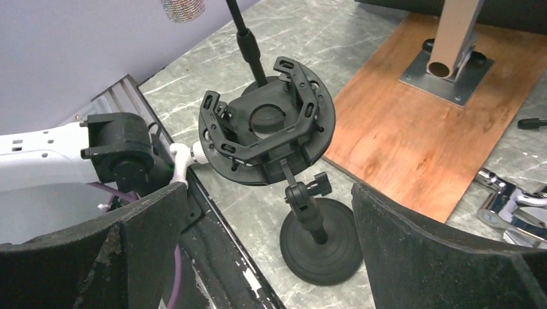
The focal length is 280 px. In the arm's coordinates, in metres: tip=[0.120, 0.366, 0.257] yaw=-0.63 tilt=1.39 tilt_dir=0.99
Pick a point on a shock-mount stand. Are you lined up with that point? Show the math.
Shock-mount stand: pixel (240, 133)
Going straight down, the gripper lands at: (320, 258)
Error right in the picture ≈ -0.045 m
Error up in the picture ≈ 0.081 m
Picture right, in the arm's axes = (cos(yaw), sin(yaw)) = (cos(-0.63), sin(-0.63)) = (0.808, -0.589)
Picture up, in the arm's axes = (-sin(yaw), cos(yaw)) = (0.589, 0.808)
Move = error right × picture right + error up × picture up = -0.045 × (0.808, -0.589) + 0.081 × (0.589, 0.808) = (0.011, 0.092) m
Goal = tip + move = (0.120, 0.366) + (0.011, 0.092) = (0.131, 0.458) m
Length of the move = √(0.011² + 0.092²) = 0.093 m
Lined up (within 0.02 m)? 0.093 ≥ 0.02, so no
